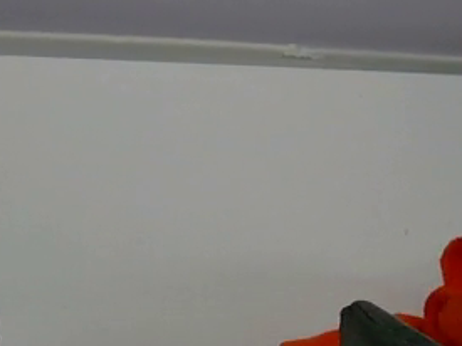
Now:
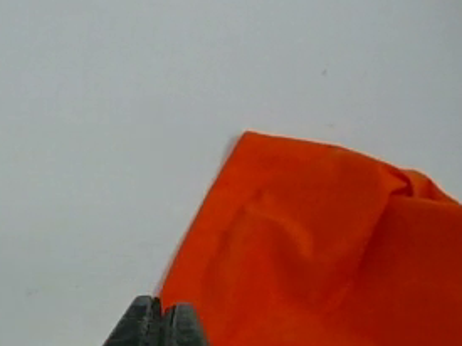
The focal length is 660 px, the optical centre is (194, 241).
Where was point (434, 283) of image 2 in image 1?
out of view
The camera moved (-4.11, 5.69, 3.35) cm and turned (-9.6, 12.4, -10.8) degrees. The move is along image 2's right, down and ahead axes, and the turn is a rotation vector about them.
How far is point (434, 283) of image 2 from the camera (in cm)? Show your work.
Match in image 1: out of view, so can't triangulate
Depth ≈ 37.0 cm
